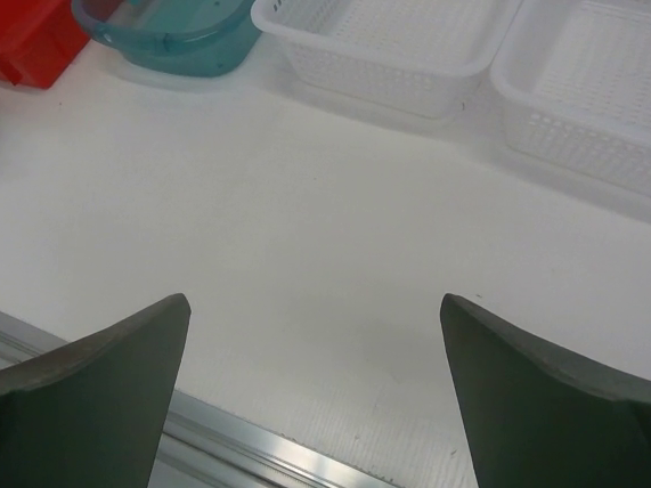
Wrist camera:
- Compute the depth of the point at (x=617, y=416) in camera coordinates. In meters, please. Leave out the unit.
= 0.063
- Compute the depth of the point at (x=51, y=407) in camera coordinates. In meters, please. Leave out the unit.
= 0.072
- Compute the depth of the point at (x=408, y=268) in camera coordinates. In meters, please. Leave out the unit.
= 0.445
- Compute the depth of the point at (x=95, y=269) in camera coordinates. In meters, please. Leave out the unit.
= 0.476
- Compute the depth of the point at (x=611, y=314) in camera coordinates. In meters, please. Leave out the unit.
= 0.413
